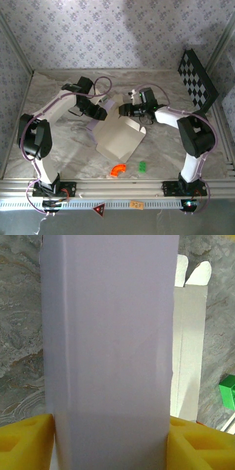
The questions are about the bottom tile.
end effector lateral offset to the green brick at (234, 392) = Right 208 millimeters.
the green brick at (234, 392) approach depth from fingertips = 177 millimeters.
